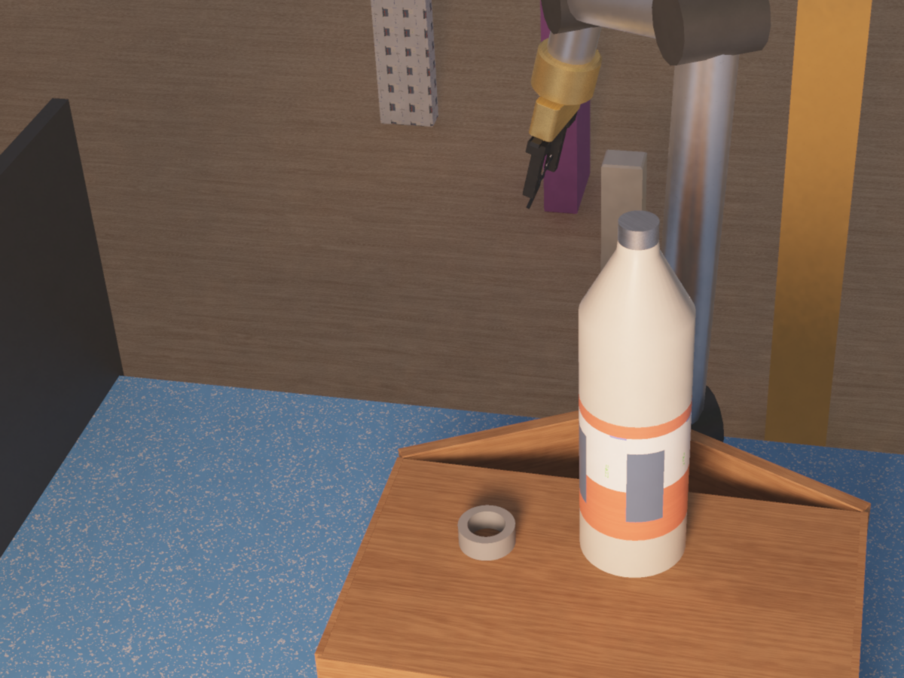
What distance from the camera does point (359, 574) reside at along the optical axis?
1362mm

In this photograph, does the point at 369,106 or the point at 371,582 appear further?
the point at 369,106

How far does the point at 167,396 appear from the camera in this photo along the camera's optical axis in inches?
80.36

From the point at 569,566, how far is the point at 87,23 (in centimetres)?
428.4

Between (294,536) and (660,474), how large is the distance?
639 mm

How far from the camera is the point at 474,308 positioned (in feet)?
12.59

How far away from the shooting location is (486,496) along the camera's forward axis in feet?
4.71

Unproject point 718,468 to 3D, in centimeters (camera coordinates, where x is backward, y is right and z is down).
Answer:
(-148.1, 23.9, 11.6)

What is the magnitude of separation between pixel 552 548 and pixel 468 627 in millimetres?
114

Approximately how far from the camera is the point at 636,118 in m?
4.57

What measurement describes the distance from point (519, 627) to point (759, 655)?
0.19m

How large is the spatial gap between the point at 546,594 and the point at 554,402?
220.0 cm

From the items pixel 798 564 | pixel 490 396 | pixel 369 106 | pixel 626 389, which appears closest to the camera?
pixel 626 389

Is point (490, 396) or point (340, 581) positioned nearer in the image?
point (340, 581)

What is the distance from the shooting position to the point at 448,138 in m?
4.53

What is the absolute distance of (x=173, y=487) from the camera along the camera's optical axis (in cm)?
189.7

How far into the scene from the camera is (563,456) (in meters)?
1.54

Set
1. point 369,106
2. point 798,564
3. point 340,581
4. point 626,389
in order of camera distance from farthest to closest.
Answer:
point 369,106 > point 340,581 > point 798,564 > point 626,389

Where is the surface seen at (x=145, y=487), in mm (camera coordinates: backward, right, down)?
(-1900, -352, 170)

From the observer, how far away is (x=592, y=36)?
1.81 m

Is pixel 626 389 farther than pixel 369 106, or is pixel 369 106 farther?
pixel 369 106

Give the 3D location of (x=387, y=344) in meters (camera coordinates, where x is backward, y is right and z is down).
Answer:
(-3.733, -0.146, 0.013)

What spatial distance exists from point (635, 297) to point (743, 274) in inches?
108.32
